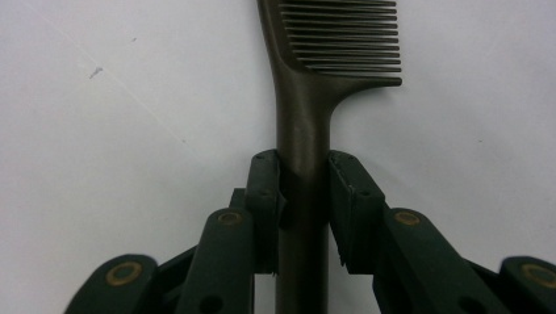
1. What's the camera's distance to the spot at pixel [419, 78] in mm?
111 mm
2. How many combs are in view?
There is one comb.
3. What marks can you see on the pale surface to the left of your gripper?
There are a few small dark specks or smudges and a faint thin line.
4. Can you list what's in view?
A dark comb, a white surface, and my gripper's fingers
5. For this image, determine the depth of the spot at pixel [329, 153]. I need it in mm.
88 mm
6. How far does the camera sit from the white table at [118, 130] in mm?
112 mm
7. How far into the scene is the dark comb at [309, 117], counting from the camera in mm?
84 mm
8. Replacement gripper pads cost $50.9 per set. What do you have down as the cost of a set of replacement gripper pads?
$50.9 per set
